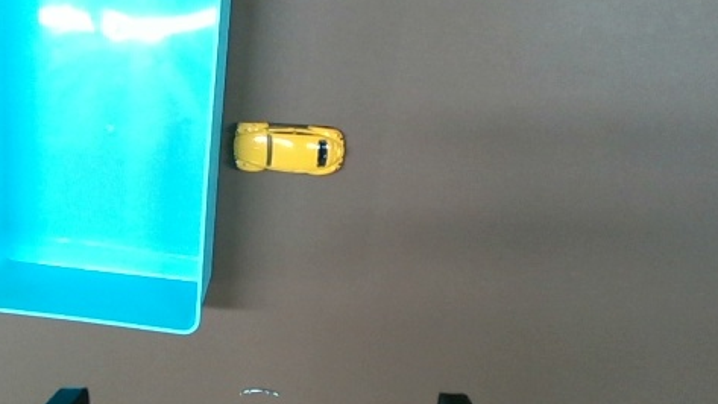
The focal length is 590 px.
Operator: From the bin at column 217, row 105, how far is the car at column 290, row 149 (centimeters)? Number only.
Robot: 8
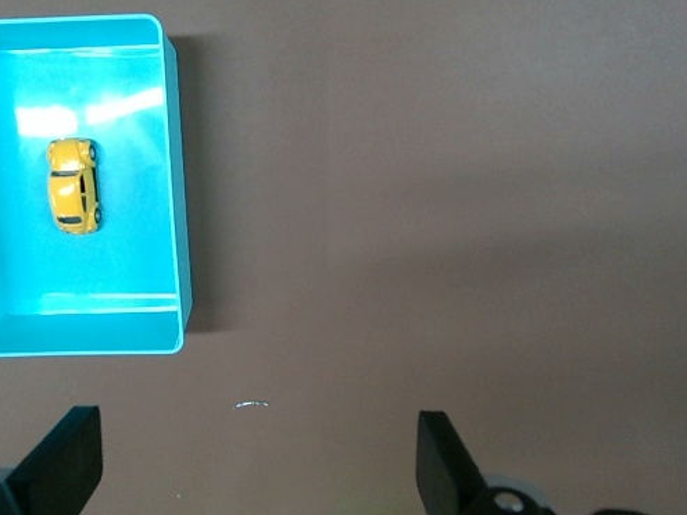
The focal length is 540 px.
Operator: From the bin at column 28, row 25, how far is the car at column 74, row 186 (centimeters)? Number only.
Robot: 16
